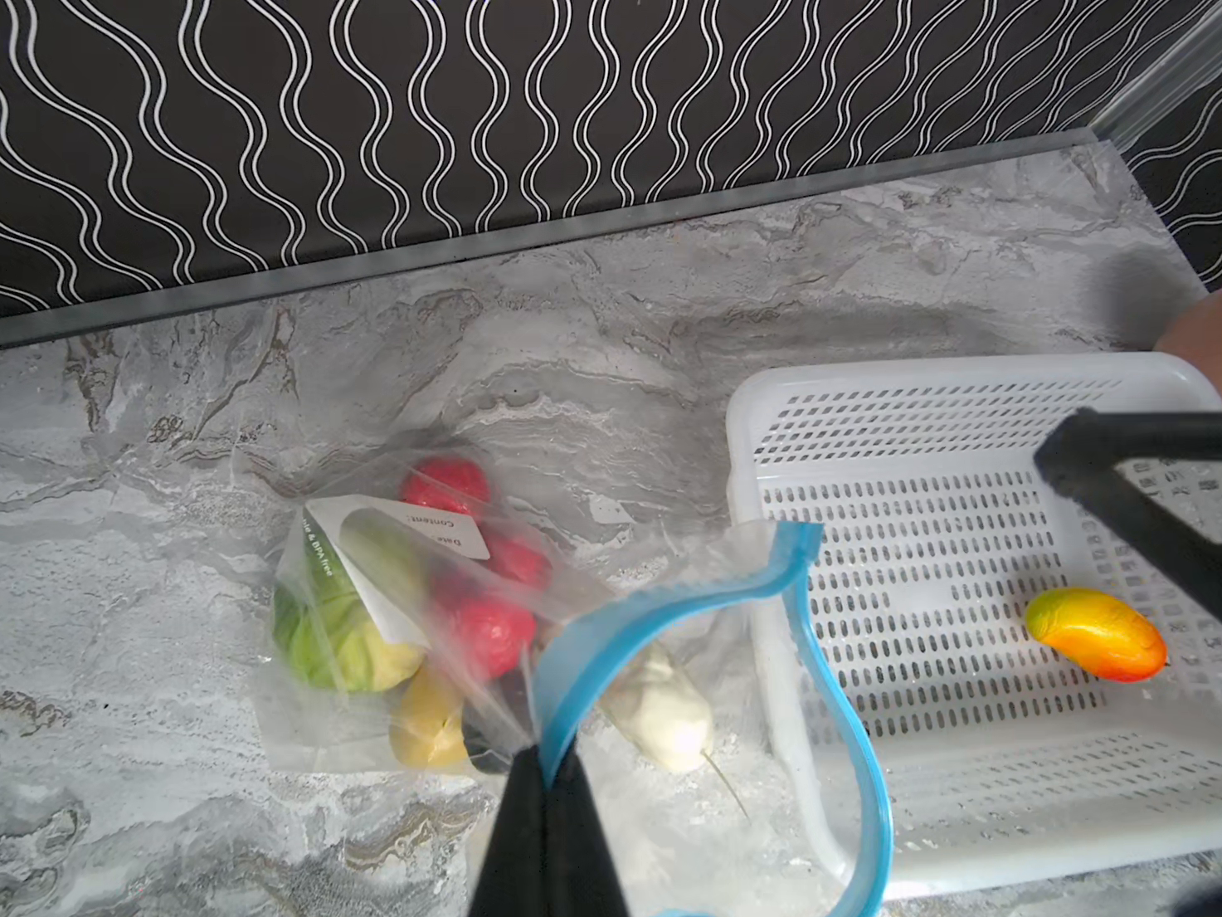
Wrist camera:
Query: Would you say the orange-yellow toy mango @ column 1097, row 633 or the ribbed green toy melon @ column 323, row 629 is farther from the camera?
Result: Ranking the orange-yellow toy mango @ column 1097, row 633 and the ribbed green toy melon @ column 323, row 629 by depth, the farther comes out as the orange-yellow toy mango.
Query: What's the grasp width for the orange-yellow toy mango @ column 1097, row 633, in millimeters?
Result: To grasp the orange-yellow toy mango @ column 1097, row 633, the gripper must open about 51 millimeters.
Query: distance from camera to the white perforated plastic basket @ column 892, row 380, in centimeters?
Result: Looking through the camera, the white perforated plastic basket @ column 892, row 380 is about 35.8 centimeters away.
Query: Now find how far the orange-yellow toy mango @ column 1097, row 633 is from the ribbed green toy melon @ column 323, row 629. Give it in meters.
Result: The 3D distance between the ribbed green toy melon @ column 323, row 629 and the orange-yellow toy mango @ column 1097, row 633 comes to 0.502 meters.
